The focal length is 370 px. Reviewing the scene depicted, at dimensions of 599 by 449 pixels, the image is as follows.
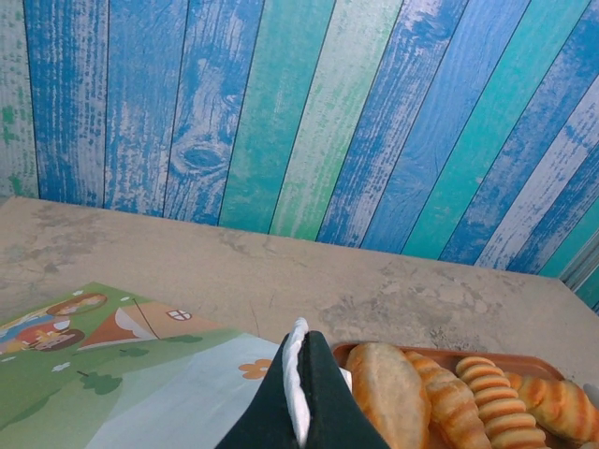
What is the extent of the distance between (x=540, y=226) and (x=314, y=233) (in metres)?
0.505

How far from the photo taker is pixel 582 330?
2.273ft

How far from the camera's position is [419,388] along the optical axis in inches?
15.23

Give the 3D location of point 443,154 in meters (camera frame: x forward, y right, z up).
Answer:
(0.660, 0.257, 0.127)

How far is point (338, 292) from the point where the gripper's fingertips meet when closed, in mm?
498

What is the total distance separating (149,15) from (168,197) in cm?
27.2

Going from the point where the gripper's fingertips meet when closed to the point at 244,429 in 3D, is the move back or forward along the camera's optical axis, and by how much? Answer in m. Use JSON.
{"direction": "back", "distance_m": 0.041}

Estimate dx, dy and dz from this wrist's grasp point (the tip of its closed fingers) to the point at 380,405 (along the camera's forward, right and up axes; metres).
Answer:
(0.274, 0.080, -0.151)

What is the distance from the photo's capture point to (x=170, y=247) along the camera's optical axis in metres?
0.558

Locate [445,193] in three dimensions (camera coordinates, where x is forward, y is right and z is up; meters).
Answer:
(0.705, 0.280, 0.062)

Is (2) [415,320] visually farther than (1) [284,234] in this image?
No

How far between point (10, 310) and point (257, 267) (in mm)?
310

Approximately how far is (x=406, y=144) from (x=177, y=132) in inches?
15.08

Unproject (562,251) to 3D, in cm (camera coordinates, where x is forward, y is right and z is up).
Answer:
(84.2, 60.8, -6.1)

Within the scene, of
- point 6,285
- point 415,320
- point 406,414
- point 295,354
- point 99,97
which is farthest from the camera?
point 415,320

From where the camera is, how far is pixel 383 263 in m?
0.691

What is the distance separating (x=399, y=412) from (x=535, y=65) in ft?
1.909

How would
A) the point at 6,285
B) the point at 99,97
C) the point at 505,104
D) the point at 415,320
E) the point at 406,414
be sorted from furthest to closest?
the point at 505,104
the point at 415,320
the point at 99,97
the point at 6,285
the point at 406,414

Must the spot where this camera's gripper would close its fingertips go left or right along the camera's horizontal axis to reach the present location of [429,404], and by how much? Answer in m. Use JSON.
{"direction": "right", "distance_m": 0.136}

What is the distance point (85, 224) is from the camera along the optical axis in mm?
544

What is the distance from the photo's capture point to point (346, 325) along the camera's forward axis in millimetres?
527

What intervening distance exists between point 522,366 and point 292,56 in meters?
0.581

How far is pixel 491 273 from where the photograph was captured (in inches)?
30.64

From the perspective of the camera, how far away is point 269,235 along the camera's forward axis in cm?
66.1

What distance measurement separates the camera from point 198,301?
48.5 cm

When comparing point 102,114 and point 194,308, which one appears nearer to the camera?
point 194,308

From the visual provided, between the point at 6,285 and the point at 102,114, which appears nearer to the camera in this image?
the point at 6,285
